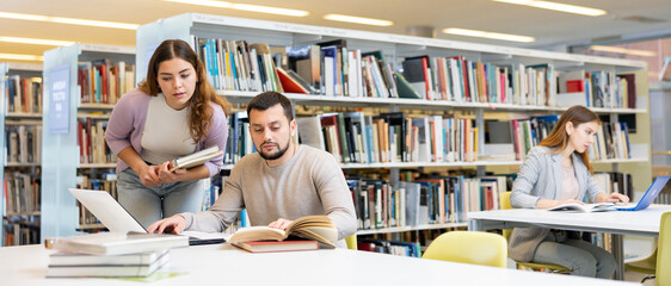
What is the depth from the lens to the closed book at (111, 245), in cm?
175.7
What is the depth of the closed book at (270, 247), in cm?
217.2
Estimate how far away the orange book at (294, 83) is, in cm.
431.2
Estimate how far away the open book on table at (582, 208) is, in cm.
337.5
